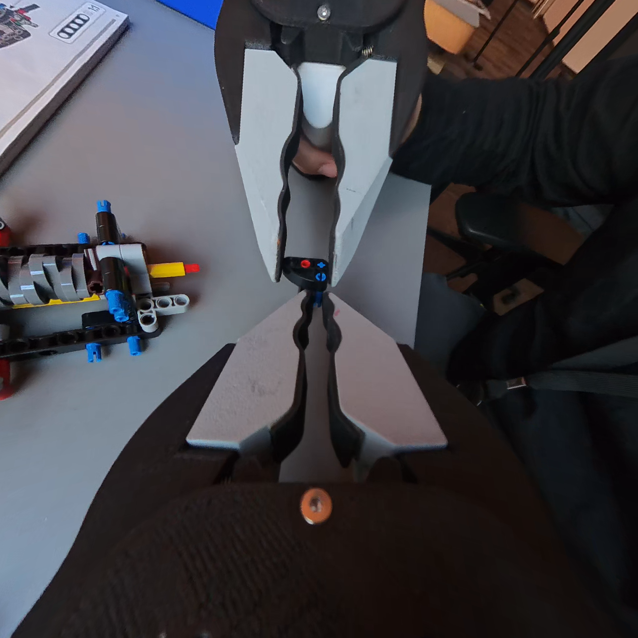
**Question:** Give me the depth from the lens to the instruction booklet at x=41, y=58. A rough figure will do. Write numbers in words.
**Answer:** Eighteen centimetres.

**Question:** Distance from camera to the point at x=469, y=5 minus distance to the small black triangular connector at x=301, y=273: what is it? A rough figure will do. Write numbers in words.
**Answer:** Twenty-four centimetres.

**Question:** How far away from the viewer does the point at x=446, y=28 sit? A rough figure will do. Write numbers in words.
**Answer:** Thirty-six centimetres.

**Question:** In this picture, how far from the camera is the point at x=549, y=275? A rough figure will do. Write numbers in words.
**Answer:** Forty-one centimetres.

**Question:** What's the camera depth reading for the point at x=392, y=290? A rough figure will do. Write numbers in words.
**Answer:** Twenty-one centimetres.

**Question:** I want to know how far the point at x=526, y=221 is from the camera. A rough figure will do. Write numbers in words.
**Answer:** Thirty-six centimetres.

